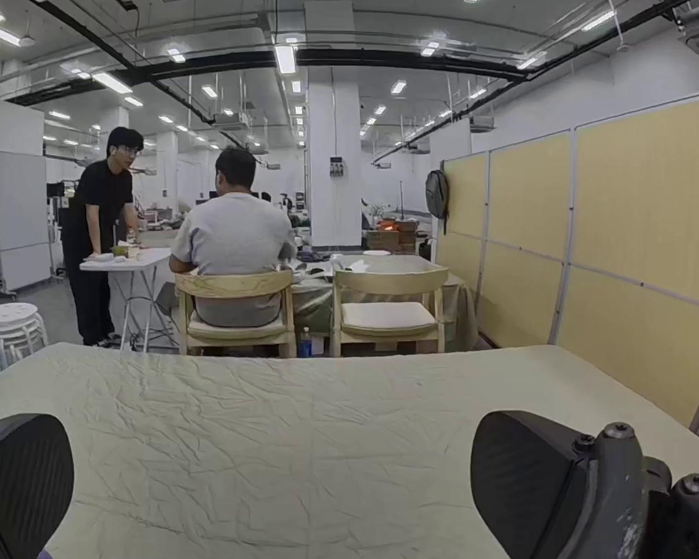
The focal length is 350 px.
Find the depth of the point at [130, 537]. Spell it out.
Answer:
four hundred fourteen millimetres
Need the closer of the point at [432, 15] and the point at [183, 528] to the camera.
Answer:
the point at [183, 528]
Which has the larger depth value, the point at [268, 65] or the point at [210, 392]?
Answer:
the point at [268, 65]
